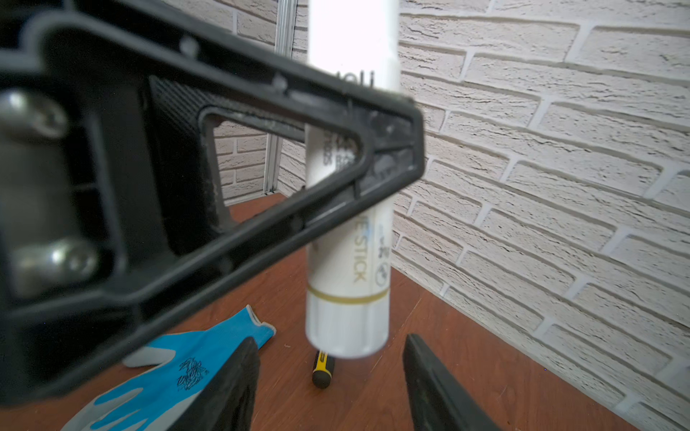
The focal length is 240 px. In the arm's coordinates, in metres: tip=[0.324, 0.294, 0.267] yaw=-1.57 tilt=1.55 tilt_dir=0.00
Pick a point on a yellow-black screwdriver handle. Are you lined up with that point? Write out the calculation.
Yellow-black screwdriver handle: at (322, 369)
Going straight down, the gripper lands at: (327, 348)
Offset right in the image ≈ 0.034 m, ignoring height (the point only appears left of the landing spot because of the viewpoint)
Offset up in the image ≈ 0.135 m, ignoring height (the point only appears below the landing spot because of the viewpoint)
Image right, in the arm's axes = (cos(yaw), sin(yaw)) = (cos(-1.57), sin(-1.57)) = (0.001, -1.000)
Image up, in the arm's axes = (-sin(yaw), cos(yaw)) = (1.000, 0.001)
Move = offset right · image right + offset up · image up = 0.034 · (0.001, -1.000) + 0.135 · (1.000, 0.001) = (0.135, -0.034) m
New position = tip + move = (0.324, 0.294) + (0.135, -0.034) = (0.459, 0.260) m
Length of the move = √(0.135² + (-0.034)²) = 0.139 m
Lined up (within 0.02 m)? 0.139 ≥ 0.02, so no
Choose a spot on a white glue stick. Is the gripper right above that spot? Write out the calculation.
White glue stick: at (349, 298)
Going straight down, the gripper lands at: (327, 348)
Offset right in the image ≈ -0.002 m
Offset up in the image ≈ -0.015 m, ignoring height (the point only appears above the landing spot because of the viewpoint)
Image right, in the arm's axes = (cos(yaw), sin(yaw)) = (cos(-1.57), sin(-1.57)) = (0.001, -1.000)
Image up, in the arm's axes = (-sin(yaw), cos(yaw)) = (1.000, 0.001)
Move = offset right · image right + offset up · image up = -0.002 · (0.001, -1.000) + (-0.015) · (1.000, 0.001) = (-0.015, 0.002) m
New position = tip + move = (0.324, 0.294) + (-0.015, 0.002) = (0.309, 0.296) m
Length of the move = √((-0.015)² + 0.002²) = 0.015 m
Lined up (within 0.02 m)? 0.015 < 0.02, so yes
